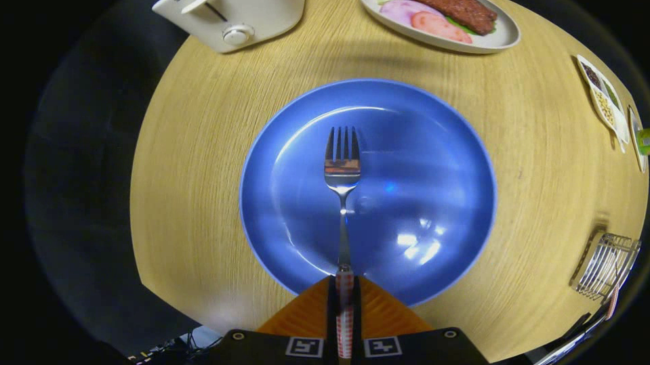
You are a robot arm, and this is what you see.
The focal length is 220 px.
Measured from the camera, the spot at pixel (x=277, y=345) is 6.0cm away.
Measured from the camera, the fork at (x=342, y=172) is 16.2cm away.
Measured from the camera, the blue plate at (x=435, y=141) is 16.4cm away.
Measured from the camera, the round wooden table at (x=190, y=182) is 23.5cm away.
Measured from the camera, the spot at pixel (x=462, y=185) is 15.7cm away.
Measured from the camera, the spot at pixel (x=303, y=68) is 20.7cm away.
